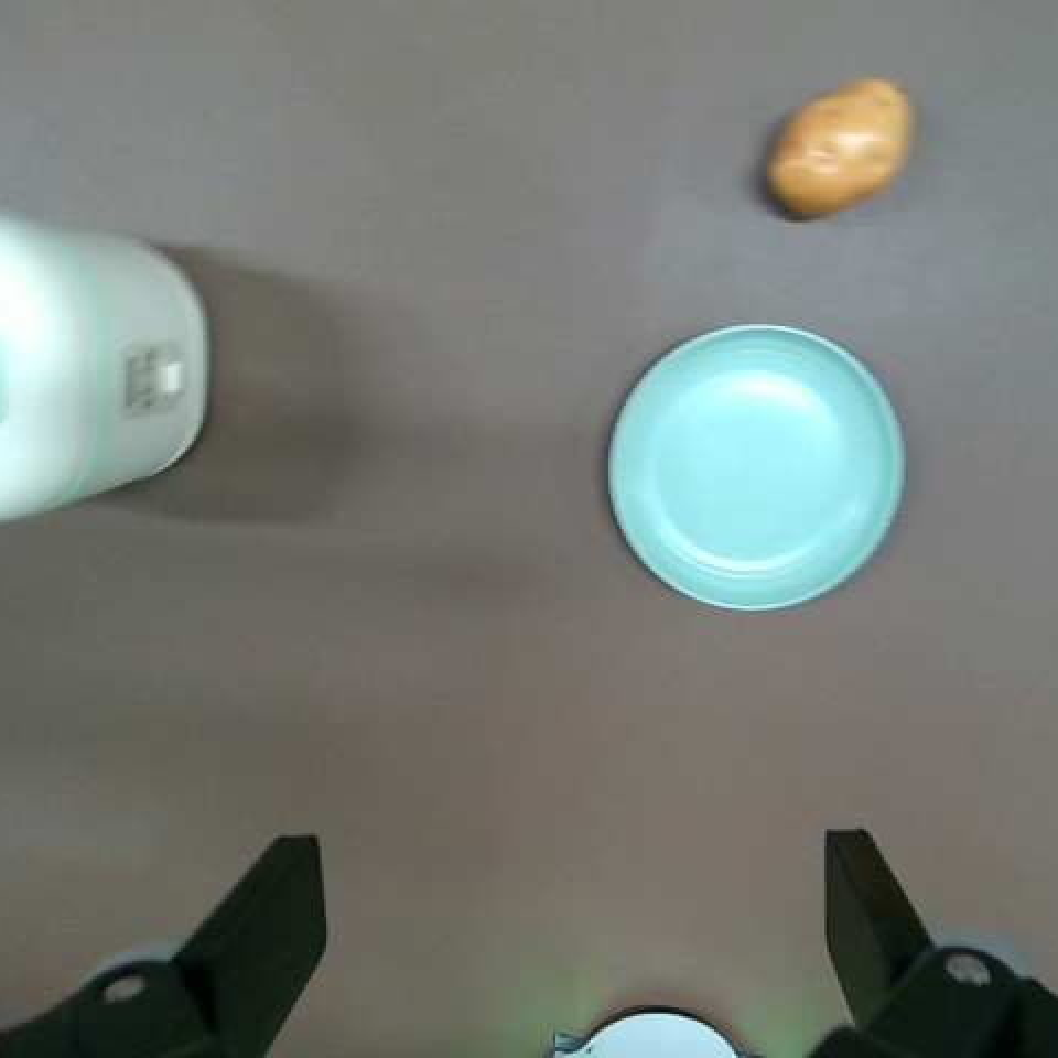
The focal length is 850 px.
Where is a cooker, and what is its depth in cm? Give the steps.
Position in the image: (51, 364)
Edge pixels: (65, 232), (65, 505)
Size in pixels = 505 − 232 = 273 px
Real size ≈ 14.6 cm
Distance = focal length × real size ÷ size in pixels = 850 × 14.6 ÷ 273 = 45.5 cm
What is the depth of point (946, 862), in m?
0.677
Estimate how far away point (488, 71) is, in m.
0.546
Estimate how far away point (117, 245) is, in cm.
50.5
